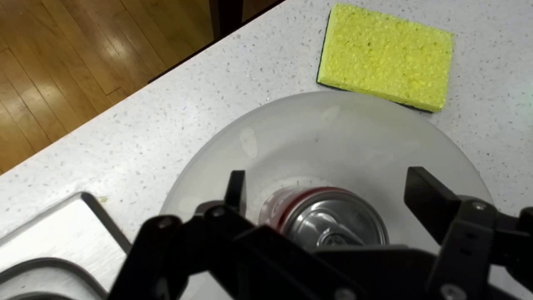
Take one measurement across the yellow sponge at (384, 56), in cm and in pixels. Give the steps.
Actual size: about 11.3 cm
Edges: (324, 41), (448, 72)
Size in pixels = sqrt((448 - 324)^2 + (72 - 41)^2) = 128 px
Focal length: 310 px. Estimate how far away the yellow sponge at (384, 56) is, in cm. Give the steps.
Distance from the camera = focal length * actual size / size in pixels = 310 * 11.3 / 128 = 27.4 cm
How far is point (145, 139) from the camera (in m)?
0.24
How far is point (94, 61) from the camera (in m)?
1.07
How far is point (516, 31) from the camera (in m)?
0.30
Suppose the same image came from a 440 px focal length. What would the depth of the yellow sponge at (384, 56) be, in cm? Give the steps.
Distance from the camera = focal length * actual size / size in pixels = 440 * 11.3 / 128 = 38.8 cm
